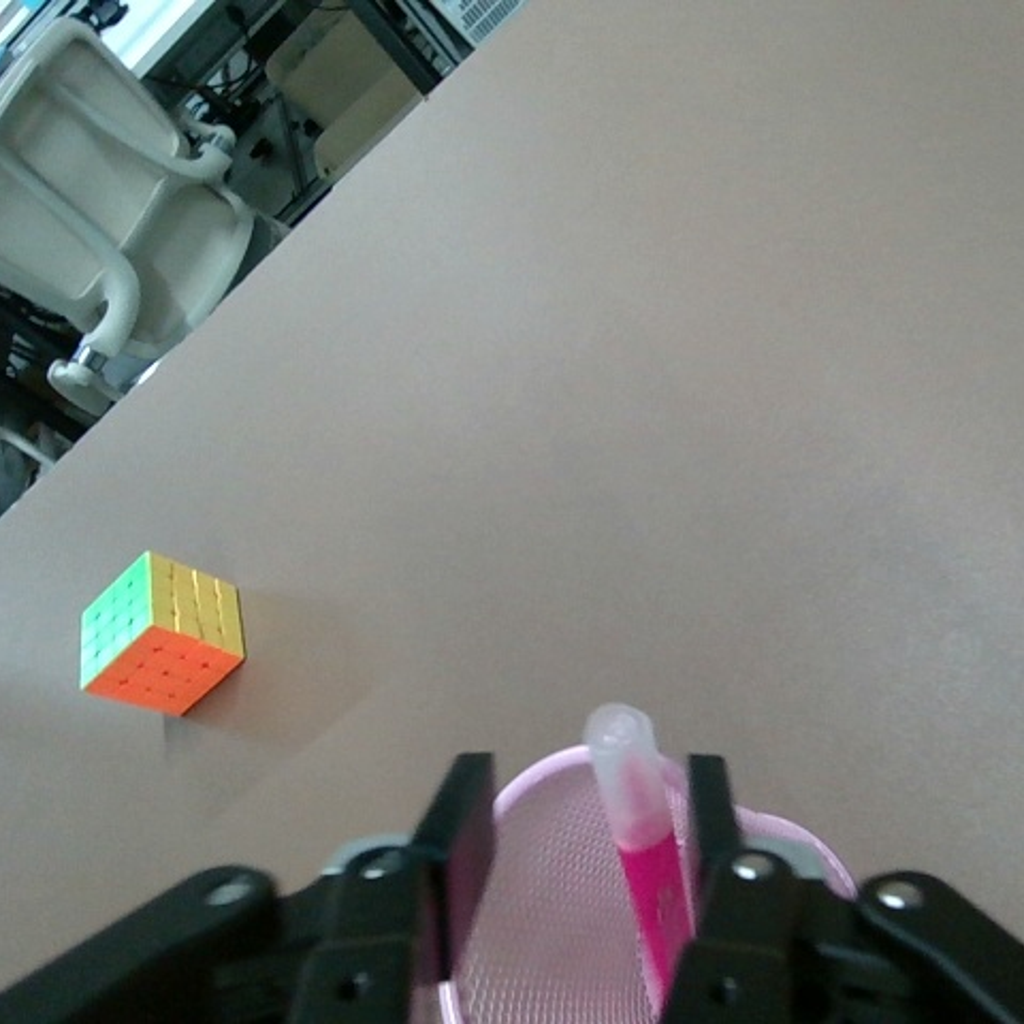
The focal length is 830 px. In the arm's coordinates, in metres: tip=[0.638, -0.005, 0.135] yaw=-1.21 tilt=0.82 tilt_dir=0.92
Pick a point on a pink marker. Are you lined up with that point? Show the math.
Pink marker: pixel (636, 820)
Spot straight below the gripper: (670, 862)
Gap right in the picture ≈ -0.002 m
Gap up in the picture ≈ 0.008 m
Picture right, in the arm's axes = (cos(yaw), sin(yaw)) = (cos(-1.21), sin(-1.21)) = (0.353, -0.936)
Picture up, in the arm's axes = (-sin(yaw), cos(yaw)) = (0.936, 0.353)
Move = gap right · picture right + gap up · picture up = -0.002 · (0.353, -0.936) + 0.008 · (0.936, 0.353) = (0.007, 0.005) m
New position = tip + move = (0.638, -0.005) + (0.007, 0.005) = (0.645, 0.000) m
Distance to move = √(0.007² + 0.005²) = 0.009 m
Lined up (within 0.02 m)? 0.009 < 0.02, so yes
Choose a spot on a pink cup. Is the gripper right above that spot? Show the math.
Pink cup: pixel (534, 907)
Spot straight below the gripper: (670, 862)
Gap right in the picture ≈ -0.059 m
Gap up in the picture ≈ -0.001 m
Picture right, in the arm's axes = (cos(yaw), sin(yaw)) = (cos(-1.21), sin(-1.21)) = (0.353, -0.936)
Picture up, in the arm's axes = (-sin(yaw), cos(yaw)) = (0.936, 0.353)
Move = gap right · picture right + gap up · picture up = -0.059 · (0.353, -0.936) + (-0.001) · (0.936, 0.353) = (-0.022, 0.055) m
New position = tip + move = (0.638, -0.005) + (-0.022, 0.055) = (0.616, 0.050) m
Distance to move = √((-0.022)² + 0.055²) = 0.059 m
Lined up (within 0.02 m)? 0.059 ≥ 0.02, so no
